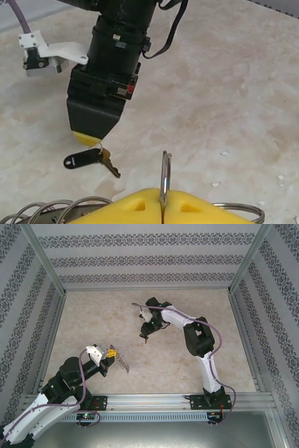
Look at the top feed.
fingers to the key located at (82, 160) how far
Measure in cm. Digits only. -> 34.6
